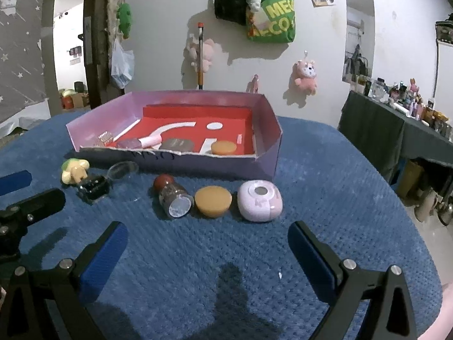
How wide do my fingers need to spread to hold the lilac case? I need it in cm. Answer: 4.5 cm.
nearer the camera? the lilac case or the green-yellow toy Answer: The lilac case.
Compute the depth of the orange puck in camera coordinates. I need it in cm. Answer: 19.1 cm.
Taking depth into account, what's the distance between the green-yellow toy at [73, 169] and the red-capped jar at [171, 196]? I need it in cm. Answer: 15.0 cm.
Estimate depth: the red-capped jar. I need it in cm. Answer: 18.4 cm.
